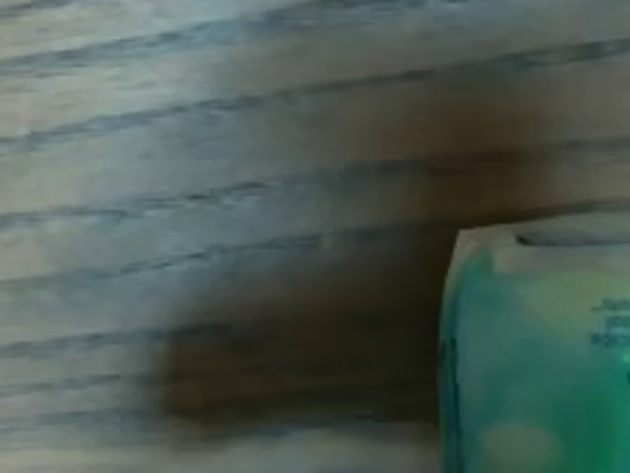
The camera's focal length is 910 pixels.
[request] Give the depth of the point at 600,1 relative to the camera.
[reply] 10.3 centimeters
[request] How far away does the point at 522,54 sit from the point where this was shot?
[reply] 10.5 centimeters
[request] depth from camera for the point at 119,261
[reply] 11.2 centimeters
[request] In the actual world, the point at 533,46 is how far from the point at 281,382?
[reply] 5.0 centimeters
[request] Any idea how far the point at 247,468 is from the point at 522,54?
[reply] 6.1 centimeters
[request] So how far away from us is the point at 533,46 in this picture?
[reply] 10.5 centimeters
